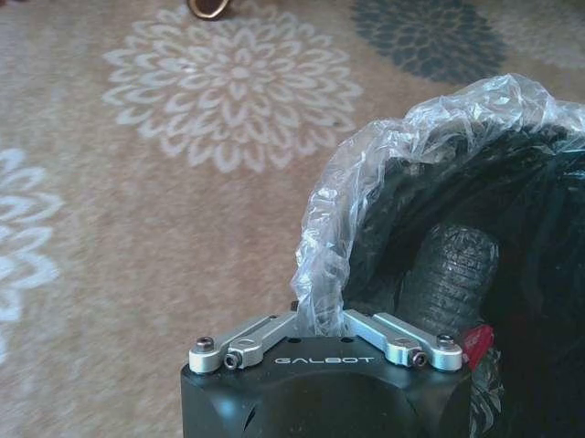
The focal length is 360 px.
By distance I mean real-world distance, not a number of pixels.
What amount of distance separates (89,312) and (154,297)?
2.94 inches

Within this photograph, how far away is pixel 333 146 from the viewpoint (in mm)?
616

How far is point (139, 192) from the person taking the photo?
1.684 feet

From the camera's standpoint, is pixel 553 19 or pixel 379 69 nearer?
pixel 379 69

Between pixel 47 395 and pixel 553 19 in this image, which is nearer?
pixel 47 395

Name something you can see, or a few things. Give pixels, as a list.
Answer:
- red cap (475, 343)
- ridged clear bottle (452, 268)

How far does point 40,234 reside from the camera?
46.1 centimetres

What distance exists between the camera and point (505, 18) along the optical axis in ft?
2.997

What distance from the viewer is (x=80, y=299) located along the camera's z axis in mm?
432

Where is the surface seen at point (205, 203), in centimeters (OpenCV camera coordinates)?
(-12.9, -2.9, 52.2)

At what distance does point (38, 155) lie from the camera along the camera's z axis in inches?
20.21

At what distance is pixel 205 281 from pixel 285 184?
0.194 metres

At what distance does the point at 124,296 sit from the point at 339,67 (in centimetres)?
56.9

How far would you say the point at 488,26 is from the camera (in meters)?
0.882

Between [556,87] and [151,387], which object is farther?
[556,87]

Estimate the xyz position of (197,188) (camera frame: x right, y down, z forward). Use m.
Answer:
(-0.142, -0.053, 0.532)

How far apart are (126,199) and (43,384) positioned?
243 mm

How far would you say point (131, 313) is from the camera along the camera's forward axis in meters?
0.435
